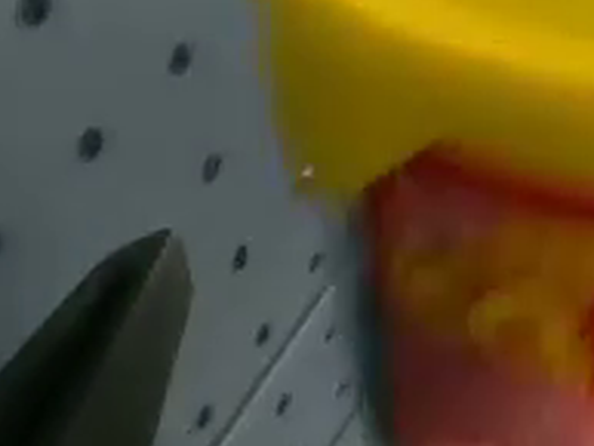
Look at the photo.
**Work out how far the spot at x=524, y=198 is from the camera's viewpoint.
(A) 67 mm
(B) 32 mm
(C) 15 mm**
(A)

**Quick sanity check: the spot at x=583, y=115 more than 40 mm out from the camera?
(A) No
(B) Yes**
(B)

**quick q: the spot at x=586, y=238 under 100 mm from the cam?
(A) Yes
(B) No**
(A)

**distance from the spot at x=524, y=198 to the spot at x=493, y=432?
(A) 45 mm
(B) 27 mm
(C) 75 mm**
(B)

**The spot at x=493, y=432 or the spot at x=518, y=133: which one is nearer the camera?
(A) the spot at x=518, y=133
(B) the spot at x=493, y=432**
(A)

